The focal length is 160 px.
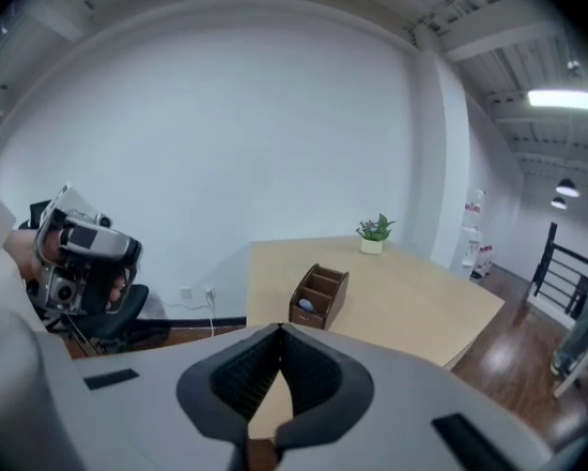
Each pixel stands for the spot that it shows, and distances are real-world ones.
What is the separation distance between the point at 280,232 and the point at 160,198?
0.789 m

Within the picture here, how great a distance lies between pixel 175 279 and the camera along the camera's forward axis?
955 mm

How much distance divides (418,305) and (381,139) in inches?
43.29

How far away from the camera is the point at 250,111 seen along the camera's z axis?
0.786m

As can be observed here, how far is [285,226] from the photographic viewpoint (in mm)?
1034

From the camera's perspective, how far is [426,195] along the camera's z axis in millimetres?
1105

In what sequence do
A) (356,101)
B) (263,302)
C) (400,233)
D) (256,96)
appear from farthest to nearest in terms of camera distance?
(400,233)
(356,101)
(256,96)
(263,302)

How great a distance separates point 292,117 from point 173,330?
1.826 meters

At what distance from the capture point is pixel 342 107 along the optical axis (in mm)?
885

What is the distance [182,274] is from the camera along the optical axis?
0.956 metres

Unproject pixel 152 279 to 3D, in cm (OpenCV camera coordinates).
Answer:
(-102.7, 31.5, 90.4)

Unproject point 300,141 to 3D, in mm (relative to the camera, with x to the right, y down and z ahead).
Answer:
(46, -563, 901)

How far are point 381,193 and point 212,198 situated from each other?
116.0 cm

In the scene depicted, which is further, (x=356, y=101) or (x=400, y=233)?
(x=400, y=233)

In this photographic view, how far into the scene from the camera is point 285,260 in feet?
2.445

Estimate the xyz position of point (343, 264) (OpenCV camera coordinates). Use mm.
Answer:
(224, 131, 705)

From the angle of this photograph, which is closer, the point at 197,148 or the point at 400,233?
the point at 197,148

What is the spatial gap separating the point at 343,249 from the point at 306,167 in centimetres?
54.0

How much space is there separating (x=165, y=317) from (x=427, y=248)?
2.230m

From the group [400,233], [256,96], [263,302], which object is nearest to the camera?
[263,302]

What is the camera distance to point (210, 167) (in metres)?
0.826

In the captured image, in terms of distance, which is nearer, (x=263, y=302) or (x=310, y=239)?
(x=263, y=302)

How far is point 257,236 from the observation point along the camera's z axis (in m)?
1.009
